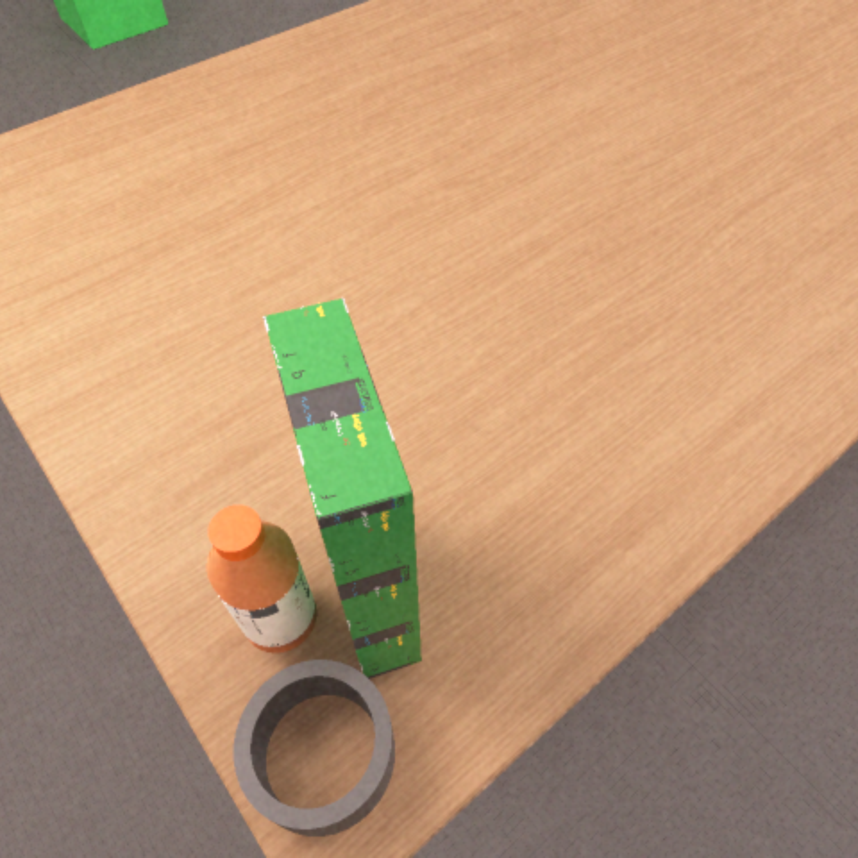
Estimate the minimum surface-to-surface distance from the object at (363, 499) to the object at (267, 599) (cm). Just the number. 2.0
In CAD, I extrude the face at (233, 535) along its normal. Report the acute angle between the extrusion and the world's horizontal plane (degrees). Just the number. 90
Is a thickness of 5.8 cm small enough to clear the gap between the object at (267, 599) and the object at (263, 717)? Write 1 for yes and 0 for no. 0
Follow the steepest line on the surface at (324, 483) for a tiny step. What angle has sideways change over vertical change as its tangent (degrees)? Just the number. 90
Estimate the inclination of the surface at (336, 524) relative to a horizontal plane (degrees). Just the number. 89
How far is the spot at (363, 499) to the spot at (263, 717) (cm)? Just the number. 22.9
